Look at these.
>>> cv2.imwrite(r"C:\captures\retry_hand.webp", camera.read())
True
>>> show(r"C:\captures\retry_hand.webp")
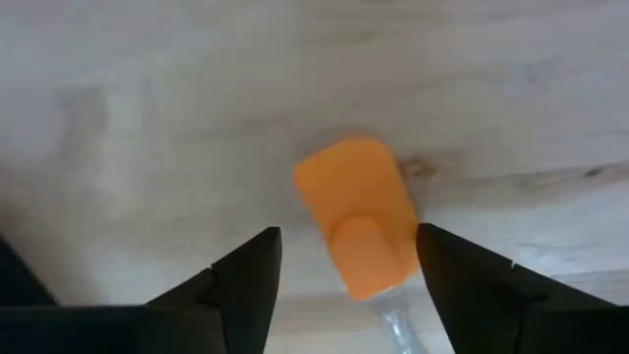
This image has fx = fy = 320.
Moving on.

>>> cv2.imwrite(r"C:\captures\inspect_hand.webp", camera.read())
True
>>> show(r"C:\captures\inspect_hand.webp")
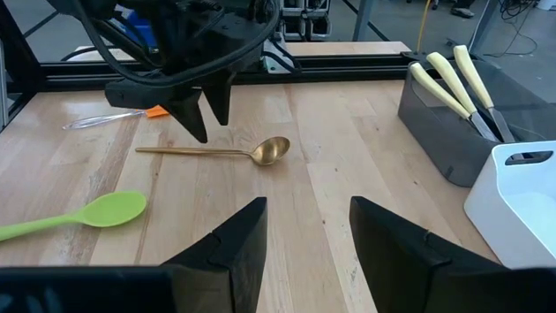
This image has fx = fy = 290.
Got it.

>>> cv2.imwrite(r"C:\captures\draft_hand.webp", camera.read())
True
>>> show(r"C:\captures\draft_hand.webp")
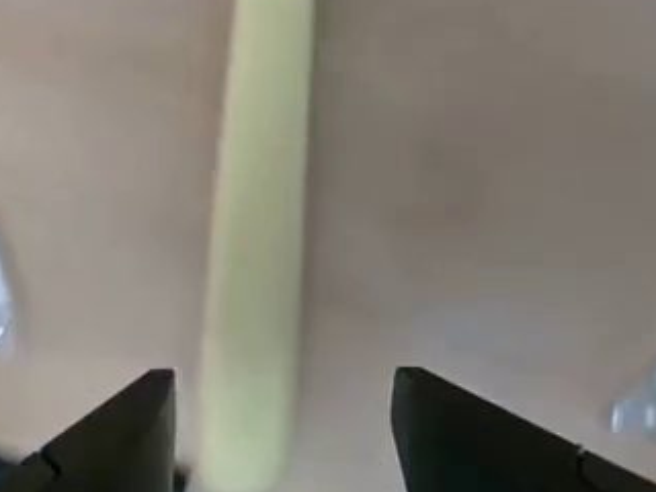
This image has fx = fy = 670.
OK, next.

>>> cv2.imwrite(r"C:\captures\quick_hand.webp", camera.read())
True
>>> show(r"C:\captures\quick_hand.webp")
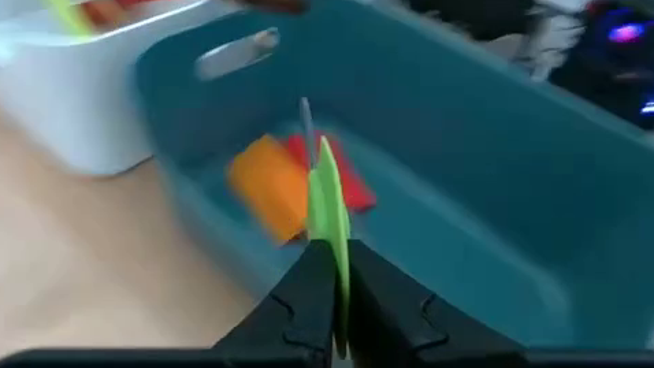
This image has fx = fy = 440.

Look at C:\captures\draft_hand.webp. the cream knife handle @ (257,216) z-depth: 4.8 inches.
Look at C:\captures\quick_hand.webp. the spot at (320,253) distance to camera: 3.8 inches.
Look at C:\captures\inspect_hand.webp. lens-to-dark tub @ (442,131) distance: 14.1 inches.
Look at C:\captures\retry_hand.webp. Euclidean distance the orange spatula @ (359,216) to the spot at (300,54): 2.1 inches.
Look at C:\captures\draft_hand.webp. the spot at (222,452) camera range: 6.6 inches.
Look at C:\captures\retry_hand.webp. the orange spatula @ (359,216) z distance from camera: 4.1 inches.
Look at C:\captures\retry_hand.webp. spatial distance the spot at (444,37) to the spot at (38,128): 5.2 inches.
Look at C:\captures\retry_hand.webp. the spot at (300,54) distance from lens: 3.5 inches.
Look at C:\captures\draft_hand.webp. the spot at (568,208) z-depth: 4.5 inches.
